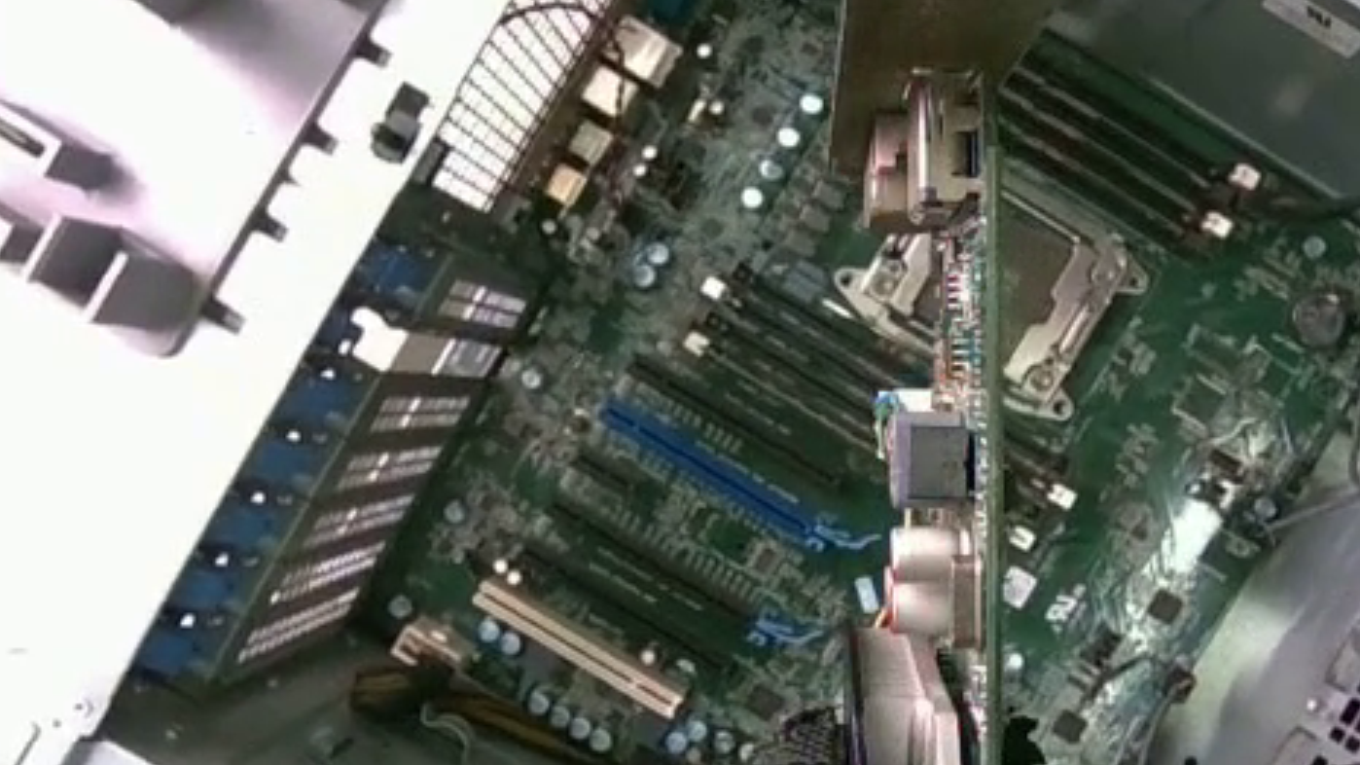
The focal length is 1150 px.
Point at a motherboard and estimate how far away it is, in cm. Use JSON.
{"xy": [649, 532], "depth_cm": 43.4}
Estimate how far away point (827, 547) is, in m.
0.434
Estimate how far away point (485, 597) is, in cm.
42.2
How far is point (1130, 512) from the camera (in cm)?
43.7
